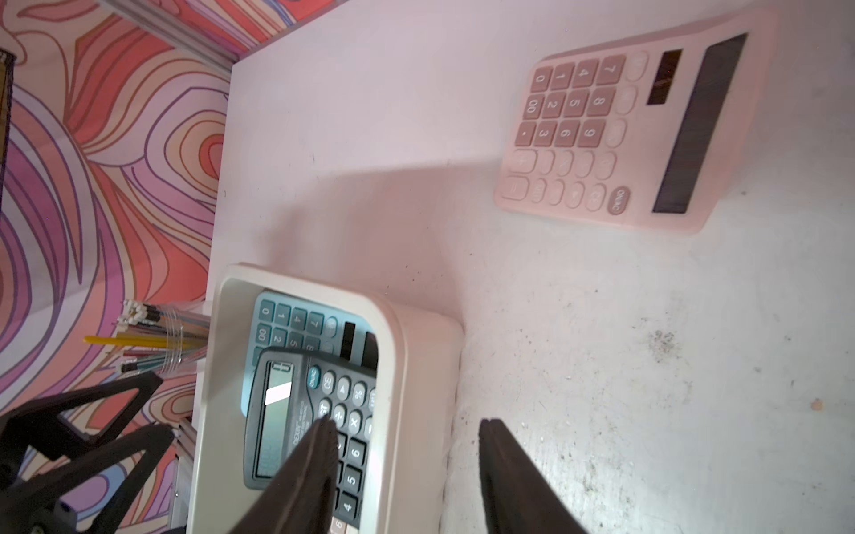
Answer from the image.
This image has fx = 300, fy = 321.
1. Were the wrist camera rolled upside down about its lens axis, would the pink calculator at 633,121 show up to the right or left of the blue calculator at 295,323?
left
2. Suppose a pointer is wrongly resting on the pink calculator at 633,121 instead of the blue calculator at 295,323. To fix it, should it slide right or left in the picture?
left
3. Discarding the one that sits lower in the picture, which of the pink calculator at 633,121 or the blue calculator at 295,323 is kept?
the pink calculator
